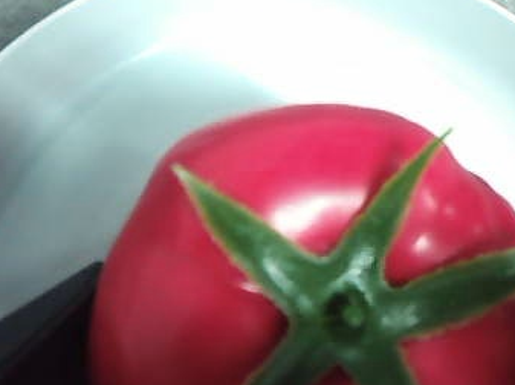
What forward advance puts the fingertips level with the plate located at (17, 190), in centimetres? About 4 centimetres.
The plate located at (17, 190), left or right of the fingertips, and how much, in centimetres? Close to 7 centimetres left.
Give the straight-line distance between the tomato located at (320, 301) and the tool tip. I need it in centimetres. Around 4 centimetres, I'd say.
